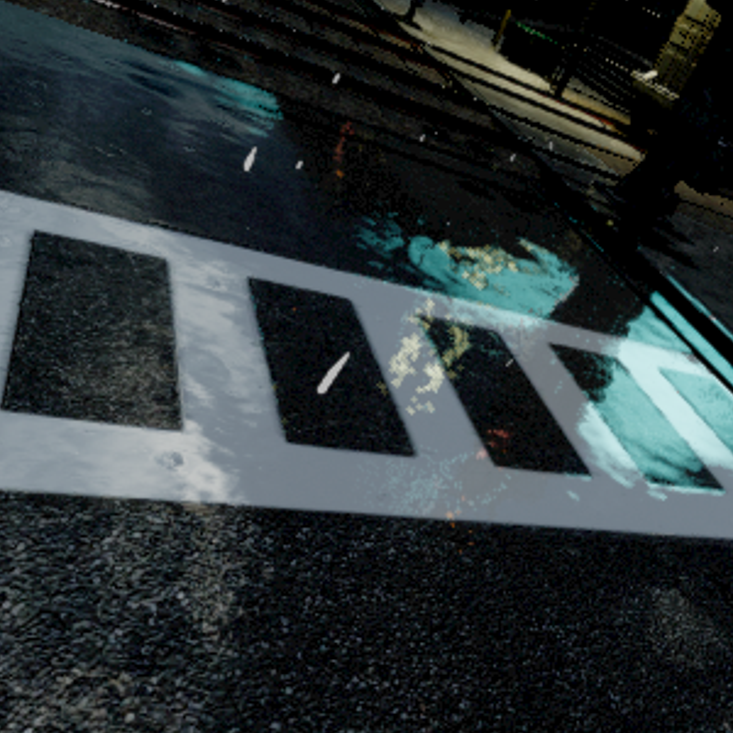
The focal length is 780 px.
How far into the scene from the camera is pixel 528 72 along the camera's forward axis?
74.6 feet

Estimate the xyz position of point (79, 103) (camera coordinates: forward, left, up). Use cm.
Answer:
(754, 258, 244)

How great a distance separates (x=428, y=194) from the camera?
9.46 metres

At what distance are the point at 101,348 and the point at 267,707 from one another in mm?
2327

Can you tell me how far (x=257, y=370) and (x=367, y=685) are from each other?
2.20 meters

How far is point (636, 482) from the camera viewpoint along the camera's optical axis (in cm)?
557

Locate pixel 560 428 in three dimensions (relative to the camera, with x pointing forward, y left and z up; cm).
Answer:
(582, -149, -47)

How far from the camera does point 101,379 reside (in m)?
4.42

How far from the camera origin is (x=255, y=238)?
658 centimetres

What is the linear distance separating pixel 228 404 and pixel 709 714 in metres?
3.08

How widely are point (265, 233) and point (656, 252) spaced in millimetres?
6159

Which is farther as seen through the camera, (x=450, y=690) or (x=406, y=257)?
(x=406, y=257)

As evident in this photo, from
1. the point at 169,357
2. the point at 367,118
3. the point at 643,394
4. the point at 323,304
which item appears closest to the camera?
the point at 169,357

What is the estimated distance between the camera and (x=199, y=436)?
4.32 m

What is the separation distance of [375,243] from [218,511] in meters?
4.11

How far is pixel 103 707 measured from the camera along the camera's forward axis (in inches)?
117

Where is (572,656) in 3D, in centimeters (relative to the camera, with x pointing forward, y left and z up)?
(392, -106, -146)

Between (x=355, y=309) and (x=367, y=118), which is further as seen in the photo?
(x=367, y=118)

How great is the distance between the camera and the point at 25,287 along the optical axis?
16.0 feet

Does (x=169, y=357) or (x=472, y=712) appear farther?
(x=169, y=357)

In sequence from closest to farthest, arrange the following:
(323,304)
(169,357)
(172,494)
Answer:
(172,494) < (169,357) < (323,304)

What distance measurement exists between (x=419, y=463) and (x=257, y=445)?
100 centimetres

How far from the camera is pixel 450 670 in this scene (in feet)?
11.8
